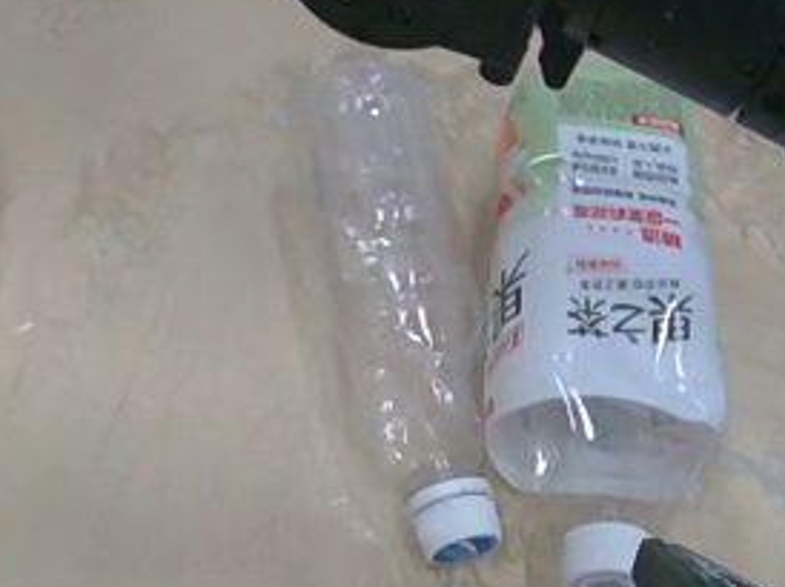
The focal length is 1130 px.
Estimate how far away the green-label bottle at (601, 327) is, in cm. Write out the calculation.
Actual size ≈ 8.2 cm
Opposite edges: (488, 327), (717, 327)
Size in the image = 717 - 488 = 229 px
Distance from the camera = focal length · actual size / size in the image = 1130 · 8.2 / 229 = 40.5 cm
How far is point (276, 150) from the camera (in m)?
0.536
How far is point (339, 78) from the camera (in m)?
0.472
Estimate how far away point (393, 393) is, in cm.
43.0
